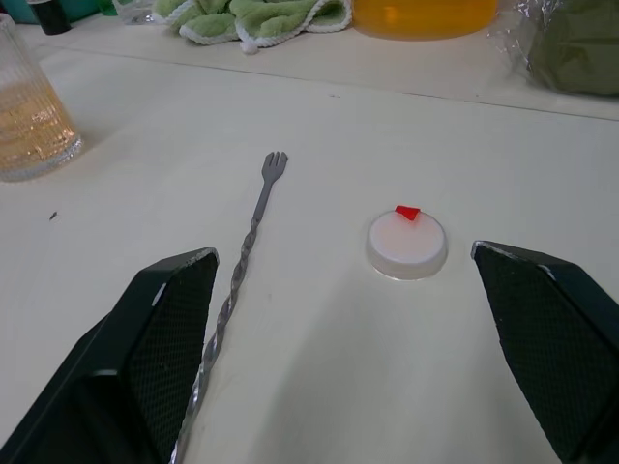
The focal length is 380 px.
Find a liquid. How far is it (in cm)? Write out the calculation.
Pixel: (40, 139)
Edges: (40, 84), (40, 172)
Size in pixels = 172 − 84 = 88 px
Physical size ≈ 6.1 cm
Depth = focal length × physical size ÷ size in pixels = 380 × 6.1 ÷ 88 = 26.3 cm
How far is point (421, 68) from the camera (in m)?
0.337
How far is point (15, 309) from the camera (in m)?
0.179
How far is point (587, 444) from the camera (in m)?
0.063
